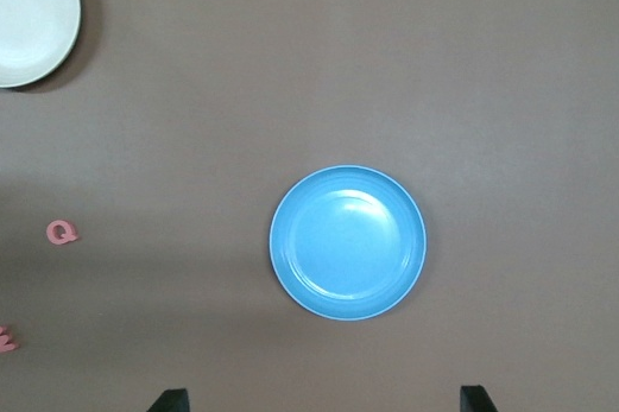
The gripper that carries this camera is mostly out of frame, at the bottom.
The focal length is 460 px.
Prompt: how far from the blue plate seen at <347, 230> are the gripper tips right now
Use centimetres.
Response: Roughly 43.5 centimetres.

